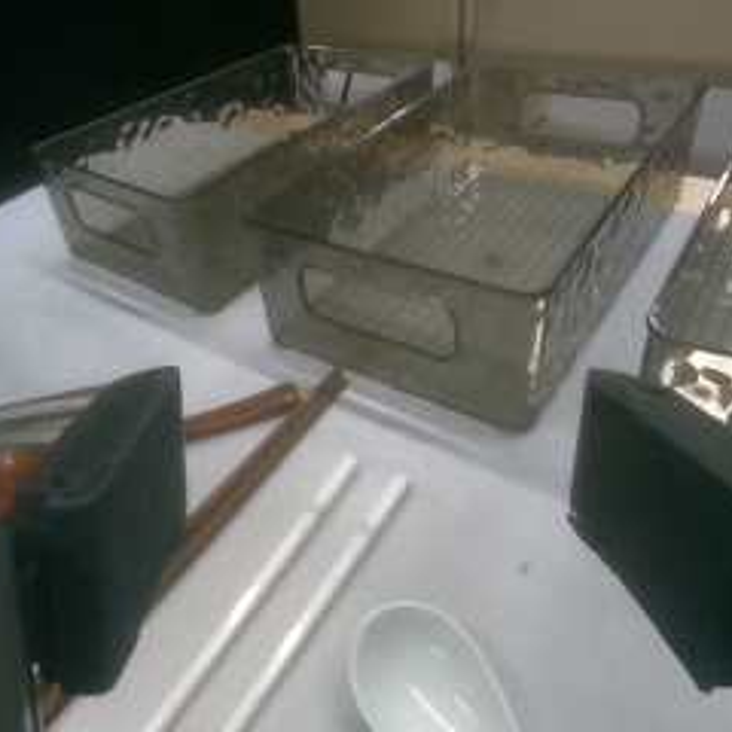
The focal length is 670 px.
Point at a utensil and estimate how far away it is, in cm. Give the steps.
Location: (425, 684)
Edges: (349, 666), (489, 666)
Apparent size = 489 - 349 = 140 px
True size ~ 4.6 cm
Distance from the camera = focal length * true size / apparent size = 670 * 4.6 / 140 = 22.0 cm
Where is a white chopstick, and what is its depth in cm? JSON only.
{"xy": [388, 501], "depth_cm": 27.4}
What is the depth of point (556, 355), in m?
0.291
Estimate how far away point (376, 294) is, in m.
0.304
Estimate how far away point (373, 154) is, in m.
0.398
